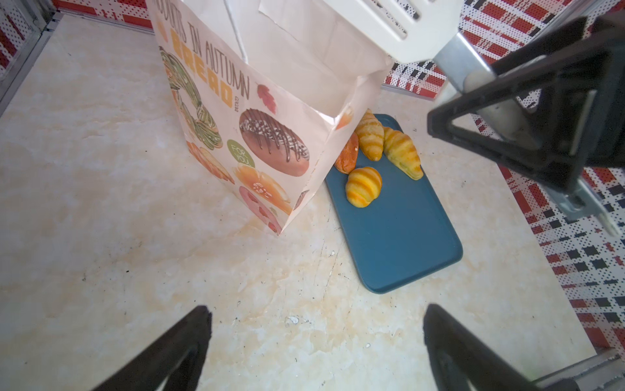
What is the distance between the camera and the spot at pixel (490, 342) (cm)? Answer: Approximately 41.8 cm
Has the spot at pixel (323, 358) got more than 50 cm of space between it and the camera? Yes or no? Answer: No
The spot at pixel (178, 183) or the spot at pixel (210, 307), which one's closer? Answer: The spot at pixel (210, 307)
From the camera, how far is the spot at pixel (236, 304) (cm)? Answer: Approximately 31.4 cm
